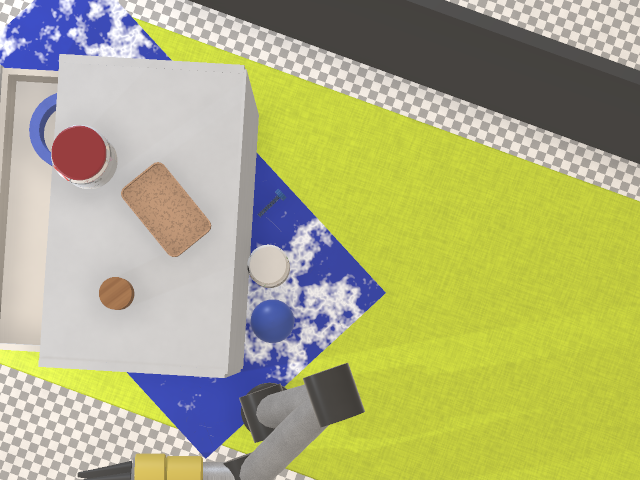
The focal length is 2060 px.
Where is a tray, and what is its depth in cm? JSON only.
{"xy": [166, 209], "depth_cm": 263.0}
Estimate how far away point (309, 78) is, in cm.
390.0
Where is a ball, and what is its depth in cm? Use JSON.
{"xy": [272, 321], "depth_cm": 309.1}
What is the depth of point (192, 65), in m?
2.64
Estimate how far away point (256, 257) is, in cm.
305.0
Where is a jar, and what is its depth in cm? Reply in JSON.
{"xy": [84, 157], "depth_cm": 251.0}
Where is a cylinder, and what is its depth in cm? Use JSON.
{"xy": [116, 293], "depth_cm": 258.8}
